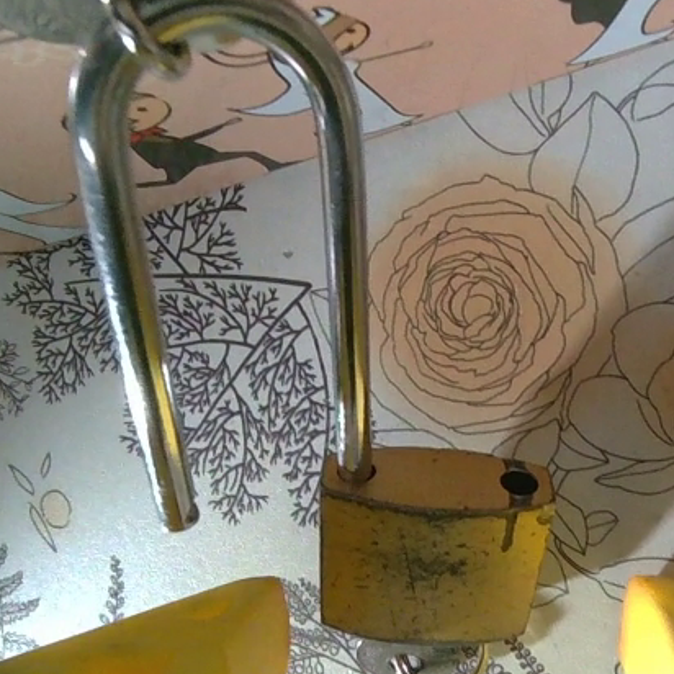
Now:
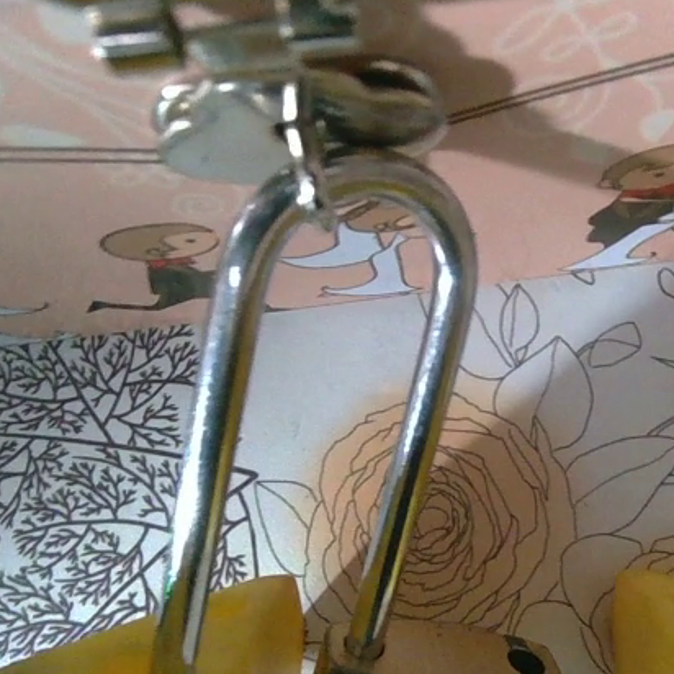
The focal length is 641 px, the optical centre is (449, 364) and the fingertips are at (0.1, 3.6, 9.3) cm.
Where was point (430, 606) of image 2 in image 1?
[483, 390]
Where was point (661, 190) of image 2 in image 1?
out of view
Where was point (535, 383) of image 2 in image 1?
[572, 150]
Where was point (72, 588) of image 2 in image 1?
[182, 400]
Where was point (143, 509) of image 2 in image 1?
[222, 328]
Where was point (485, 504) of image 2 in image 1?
[528, 286]
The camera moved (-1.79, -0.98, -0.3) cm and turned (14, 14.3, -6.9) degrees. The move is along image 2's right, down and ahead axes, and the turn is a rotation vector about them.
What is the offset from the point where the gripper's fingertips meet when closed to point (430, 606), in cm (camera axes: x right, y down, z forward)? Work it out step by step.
In image 1: (483, 390)
Lens distortion: small
Corrected for the turn = (483, 390) rotated by (-14, -14.3, 6.9) degrees = (305, 548)
Shift in x = 305 - 430 = -125 px
Pixels from centre = 305 - 449 = -144 px
Depth = (focal length * move right - pixels from centre * move ahead) / shift = (641 * (-1.79) - (-144) * (-0.3)) / (-125) = (-1147.39 - 43.2) / (-125) = -1190.59 / (-125) = 9.5 cm
Right of the camera = (x - centre x) * depth / focal length = (430 - 449) * 9.5 / 641 = -0.3 cm
Down from the camera = (y - centre y) * depth / focal length = (606 - 364) * 9.5 / 641 = 3.6 cm
From the fingertips = (right, down, depth) - fingertips = (-0.3, 3.6, 9.5) - (0.1, 3.6, 9.3) = (-0.4, 0.0, 0.2) cm
If I closed now, would that point be between the fingertips? yes
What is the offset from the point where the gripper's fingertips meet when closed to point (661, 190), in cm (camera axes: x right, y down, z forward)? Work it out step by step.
In image 1: out of view, so can't triangulate
Depth: about 8.5 cm
Right of the camera = (x - centre x) * depth / focal length = (661 - 449) * 8.5 / 641 = 2.8 cm
Down from the camera = (y - centre y) * depth / focal length = (190 - 364) * 8.5 / 641 = -2.3 cm
From the fingertips = (right, down, depth) - fingertips = (2.8, -2.3, 8.5) - (0.1, 3.6, 9.3) = (2.7, -5.9, -0.8) cm
If I closed now, would that point be between the fingertips? no
